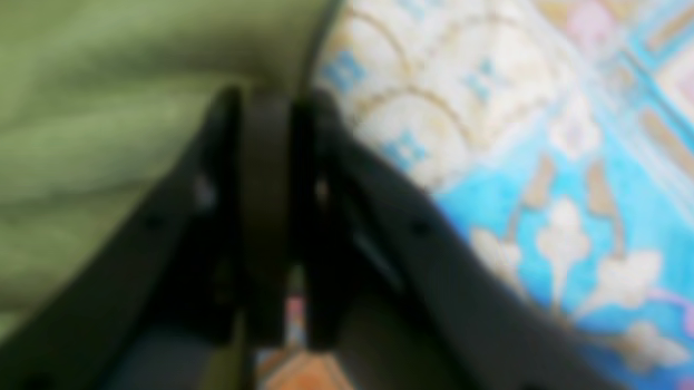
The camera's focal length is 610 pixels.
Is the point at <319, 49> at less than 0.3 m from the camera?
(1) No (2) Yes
2
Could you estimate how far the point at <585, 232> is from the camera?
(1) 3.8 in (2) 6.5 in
2
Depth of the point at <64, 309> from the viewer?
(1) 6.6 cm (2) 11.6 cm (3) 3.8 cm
1
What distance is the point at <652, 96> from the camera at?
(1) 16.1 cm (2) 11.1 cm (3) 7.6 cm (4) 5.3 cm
1
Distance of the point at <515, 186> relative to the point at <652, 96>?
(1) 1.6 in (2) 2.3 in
1
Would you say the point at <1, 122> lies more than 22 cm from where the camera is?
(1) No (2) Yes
1
